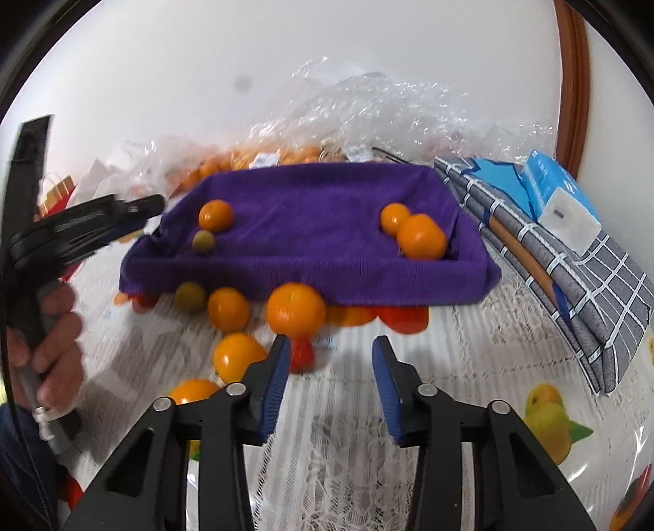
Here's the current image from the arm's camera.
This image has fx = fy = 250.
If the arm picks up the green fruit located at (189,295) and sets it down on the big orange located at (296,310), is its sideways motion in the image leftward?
No.
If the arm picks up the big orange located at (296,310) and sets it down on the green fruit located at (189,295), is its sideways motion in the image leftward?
Yes.
